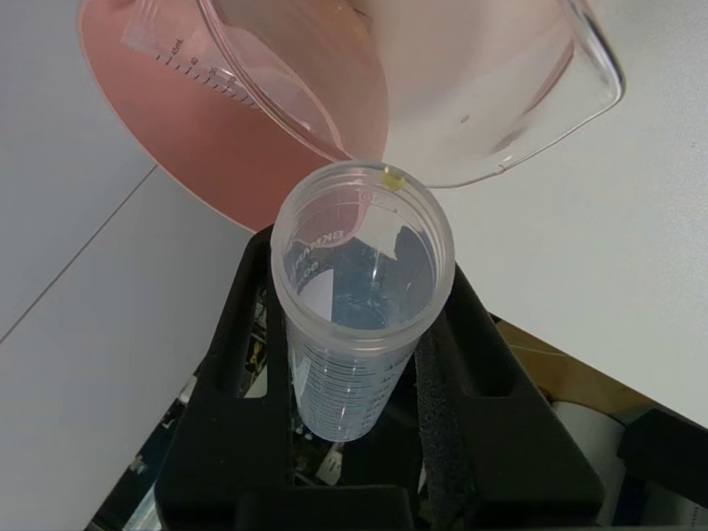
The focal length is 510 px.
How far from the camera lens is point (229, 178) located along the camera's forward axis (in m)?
0.29

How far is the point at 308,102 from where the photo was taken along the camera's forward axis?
0.17m

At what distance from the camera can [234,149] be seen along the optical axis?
289 mm

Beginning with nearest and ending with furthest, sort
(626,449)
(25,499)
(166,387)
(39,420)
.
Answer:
(39,420) < (25,499) < (166,387) < (626,449)

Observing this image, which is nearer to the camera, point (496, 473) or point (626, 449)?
point (496, 473)

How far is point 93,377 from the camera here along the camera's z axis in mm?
498

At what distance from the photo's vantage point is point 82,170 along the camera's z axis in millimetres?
345

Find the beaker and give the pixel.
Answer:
[511,99]

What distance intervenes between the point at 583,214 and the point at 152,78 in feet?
0.76

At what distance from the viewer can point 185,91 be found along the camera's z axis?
267mm

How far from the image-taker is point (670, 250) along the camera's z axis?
0.835ft

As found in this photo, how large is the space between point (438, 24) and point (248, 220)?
14.2 centimetres

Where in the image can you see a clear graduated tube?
(356,294)

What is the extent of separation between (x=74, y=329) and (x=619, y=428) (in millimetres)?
2277

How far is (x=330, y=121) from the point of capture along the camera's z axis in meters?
0.17

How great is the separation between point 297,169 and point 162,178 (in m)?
0.21

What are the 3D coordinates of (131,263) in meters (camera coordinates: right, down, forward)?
(-0.213, -0.002, 0.463)

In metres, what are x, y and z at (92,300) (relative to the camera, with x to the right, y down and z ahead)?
(-0.236, 0.031, 0.432)

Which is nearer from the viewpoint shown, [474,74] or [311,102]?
[311,102]
